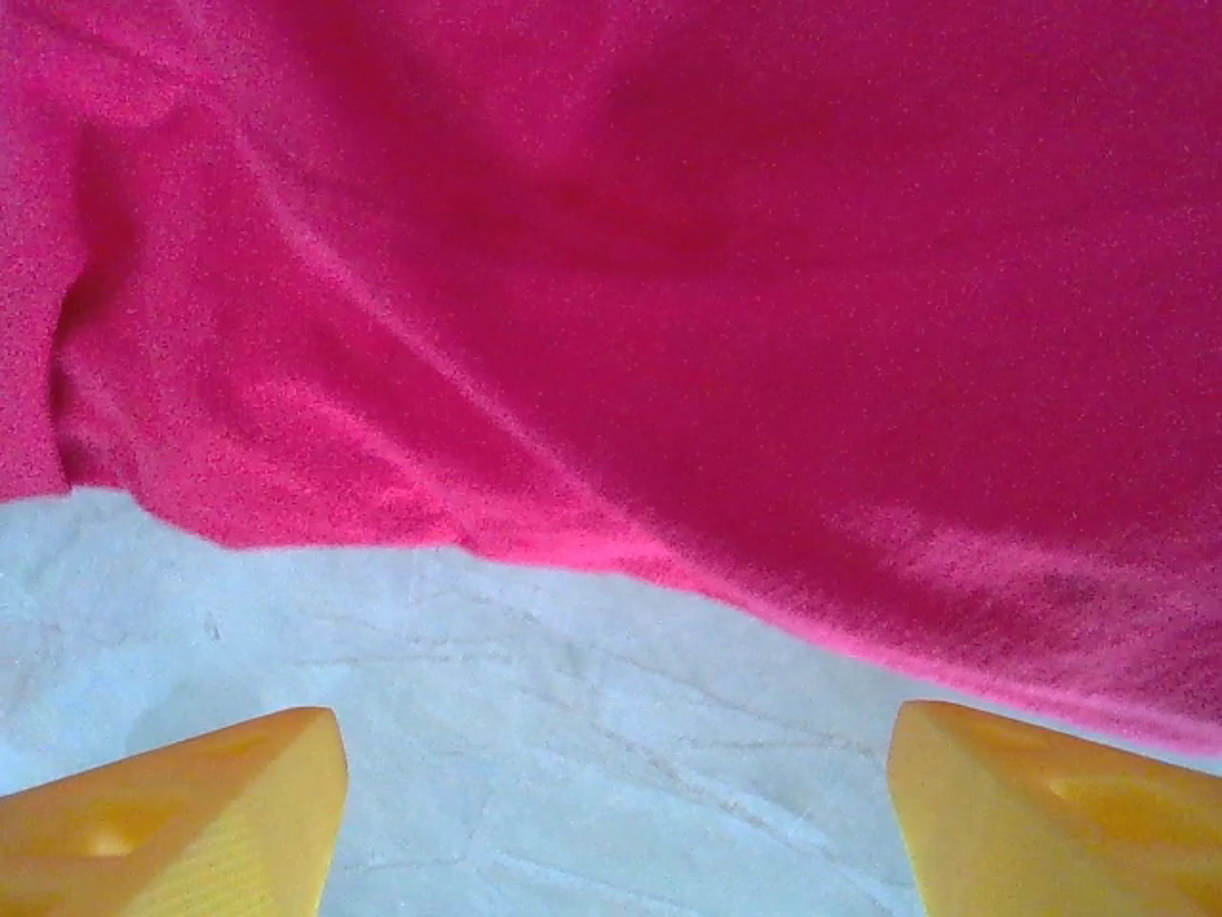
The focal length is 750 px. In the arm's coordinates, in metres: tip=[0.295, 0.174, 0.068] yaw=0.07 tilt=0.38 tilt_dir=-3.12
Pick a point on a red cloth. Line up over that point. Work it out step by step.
Red cloth: pixel (821, 287)
Going straight down, the gripper lands at: (725, 527)
Offset right in the picture: about 0.014 m
Offset up in the picture: about 0.048 m
Picture right, in the arm's axes = (cos(yaw), sin(yaw)) = (cos(0.07), sin(0.07)) = (0.998, 0.070)
Picture up, in the arm's axes = (-sin(yaw), cos(yaw)) = (-0.070, 0.998)
Move = offset right * picture right + offset up * picture up = 0.014 * (0.998, 0.070) + 0.048 * (-0.070, 0.998) = (0.011, 0.049) m
New position = tip + move = (0.295, 0.174) + (0.011, 0.049) = (0.306, 0.223) m
Length of the move = sqrt(0.011^2 + 0.049^2) = 0.050 m
Lined up before moving (within 0.02 m)? 0.050 >= 0.02, so no
